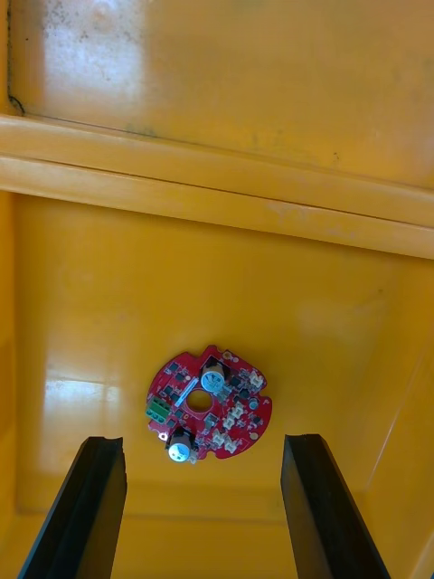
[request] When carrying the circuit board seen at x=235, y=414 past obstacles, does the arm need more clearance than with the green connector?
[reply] yes
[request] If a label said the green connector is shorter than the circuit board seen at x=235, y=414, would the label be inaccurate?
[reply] no
